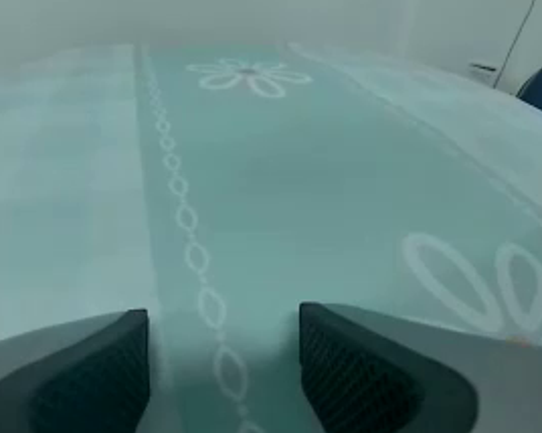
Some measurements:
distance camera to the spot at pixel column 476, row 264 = 0.159 metres
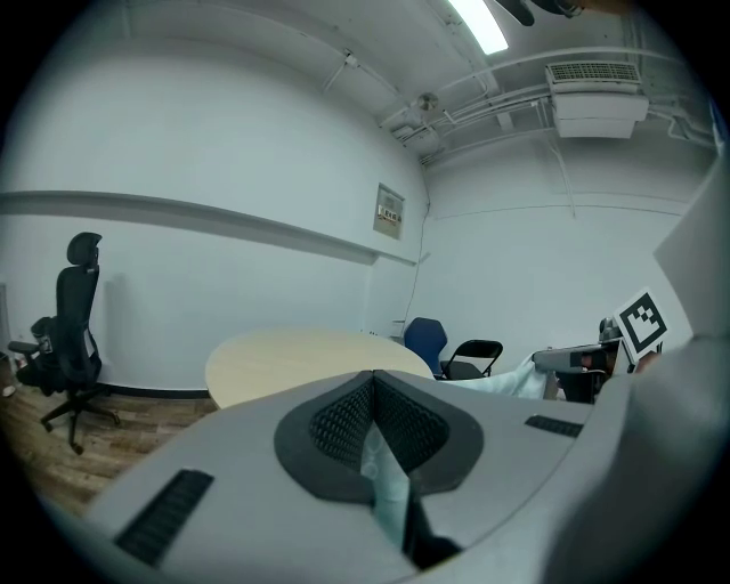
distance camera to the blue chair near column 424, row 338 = 1.612 metres
